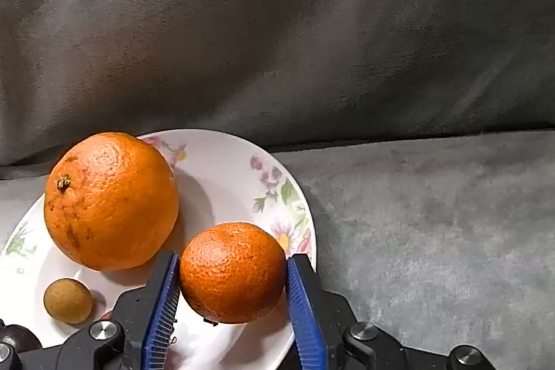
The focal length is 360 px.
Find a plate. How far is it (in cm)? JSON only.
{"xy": [227, 180], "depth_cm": 19.5}
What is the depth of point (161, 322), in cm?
8.7
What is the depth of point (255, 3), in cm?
16.5
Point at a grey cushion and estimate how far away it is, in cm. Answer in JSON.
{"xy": [500, 244], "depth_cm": 13.7}
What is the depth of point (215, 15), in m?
0.172
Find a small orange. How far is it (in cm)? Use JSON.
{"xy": [233, 267], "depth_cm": 10.8}
